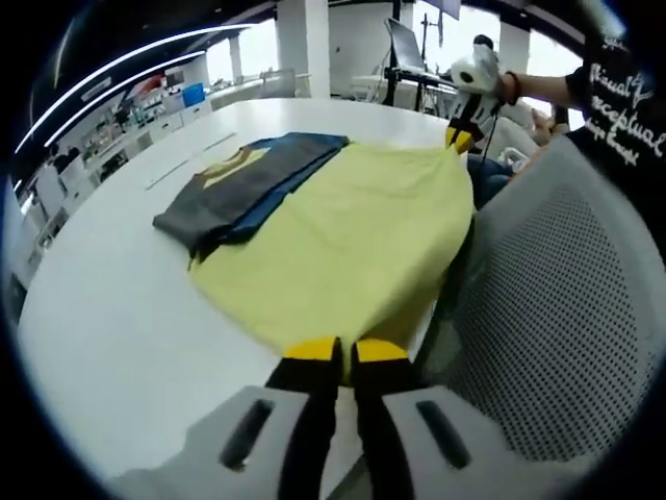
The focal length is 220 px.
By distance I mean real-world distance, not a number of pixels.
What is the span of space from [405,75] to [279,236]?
0.845m

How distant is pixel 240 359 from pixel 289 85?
3.011 metres

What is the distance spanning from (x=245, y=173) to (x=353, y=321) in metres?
0.268

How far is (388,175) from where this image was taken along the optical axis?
27.6cm

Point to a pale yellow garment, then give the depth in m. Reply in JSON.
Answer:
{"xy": [349, 234], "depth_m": 0.203}

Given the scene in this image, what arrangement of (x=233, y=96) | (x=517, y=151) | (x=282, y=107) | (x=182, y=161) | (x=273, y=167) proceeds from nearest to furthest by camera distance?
(x=273, y=167) → (x=182, y=161) → (x=282, y=107) → (x=517, y=151) → (x=233, y=96)

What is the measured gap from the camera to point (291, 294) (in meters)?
0.166

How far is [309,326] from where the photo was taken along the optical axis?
0.466 feet

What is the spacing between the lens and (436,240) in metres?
0.169

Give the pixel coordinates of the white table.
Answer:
[114,313]

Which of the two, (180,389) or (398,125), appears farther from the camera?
(398,125)

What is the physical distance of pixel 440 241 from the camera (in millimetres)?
169

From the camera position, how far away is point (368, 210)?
22.5 centimetres

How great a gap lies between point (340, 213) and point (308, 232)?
4.1cm

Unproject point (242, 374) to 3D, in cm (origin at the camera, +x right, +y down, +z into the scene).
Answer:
(-7.5, 9.7, 13.2)

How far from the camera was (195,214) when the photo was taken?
0.230 meters

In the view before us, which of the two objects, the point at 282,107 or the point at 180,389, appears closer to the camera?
the point at 180,389

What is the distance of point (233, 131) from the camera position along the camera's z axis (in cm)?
51.8

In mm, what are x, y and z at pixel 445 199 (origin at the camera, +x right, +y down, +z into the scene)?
(108, -48, 208)
